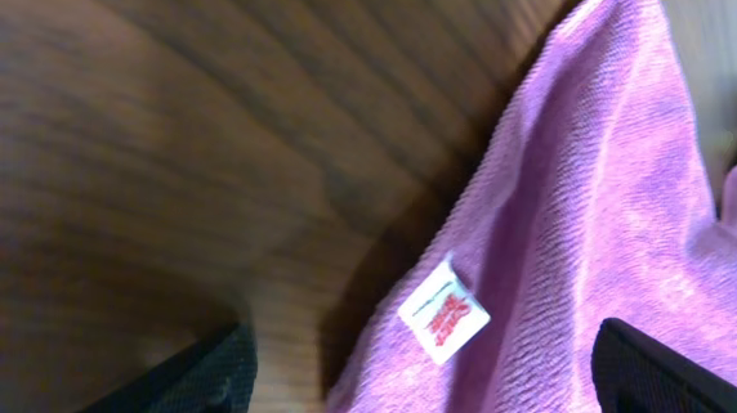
Q: To set a sponge in the same half of the image as the part of the purple cloth at x=583, y=232, should the robot put it in the right or left half?
A: right
Q: If you stood where the camera is, facing the same way, which way, left or right, would you turn your head to look straight at the purple cloth at x=583, y=232?
A: right
